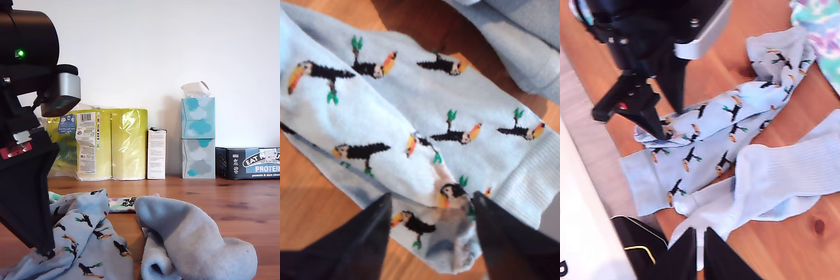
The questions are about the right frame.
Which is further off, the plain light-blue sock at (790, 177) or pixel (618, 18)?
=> The plain light-blue sock at (790, 177).
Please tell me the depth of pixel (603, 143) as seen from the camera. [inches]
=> 51.5 in.
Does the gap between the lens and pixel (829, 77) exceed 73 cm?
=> No.
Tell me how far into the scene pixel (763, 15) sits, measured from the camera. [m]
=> 0.561 m.
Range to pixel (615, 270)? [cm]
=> 39.0 cm.
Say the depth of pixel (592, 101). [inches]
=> 20.0 in.
